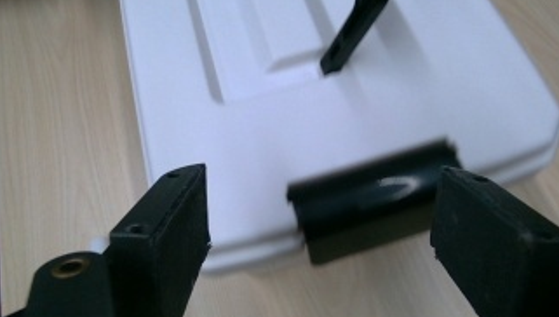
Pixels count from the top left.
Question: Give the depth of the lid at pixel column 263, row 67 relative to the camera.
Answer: approx. 17.7 cm

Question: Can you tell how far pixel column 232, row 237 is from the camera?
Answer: approx. 14.3 cm

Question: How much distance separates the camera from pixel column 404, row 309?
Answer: approx. 26.2 cm

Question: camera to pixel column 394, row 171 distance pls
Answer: approx. 14.8 cm

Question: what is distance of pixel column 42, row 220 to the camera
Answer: approx. 30.6 cm

